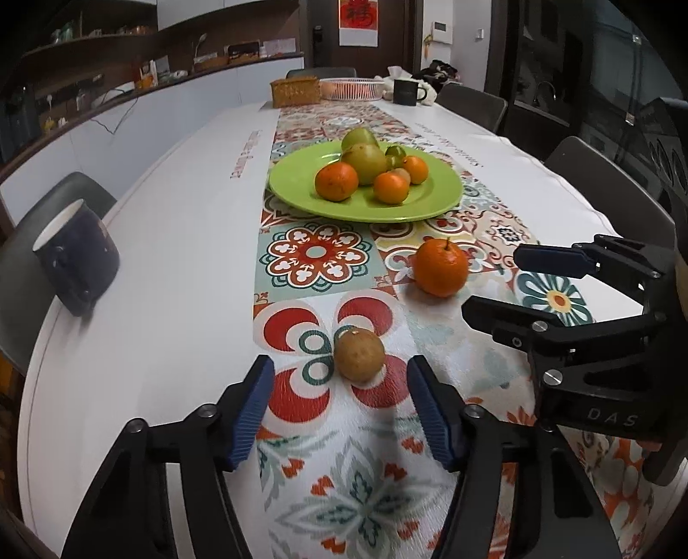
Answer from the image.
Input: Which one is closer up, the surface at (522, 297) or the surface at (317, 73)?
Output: The surface at (522, 297).
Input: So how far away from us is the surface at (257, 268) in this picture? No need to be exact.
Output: 201 millimetres.
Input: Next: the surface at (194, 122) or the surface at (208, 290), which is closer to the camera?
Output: The surface at (208, 290).
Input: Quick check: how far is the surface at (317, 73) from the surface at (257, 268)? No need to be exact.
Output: 1339 millimetres.
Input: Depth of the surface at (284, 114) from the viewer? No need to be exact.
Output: 609 millimetres.
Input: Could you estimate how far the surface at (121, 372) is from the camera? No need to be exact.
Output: 138 millimetres.
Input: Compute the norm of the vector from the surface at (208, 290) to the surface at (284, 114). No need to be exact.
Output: 656 millimetres.
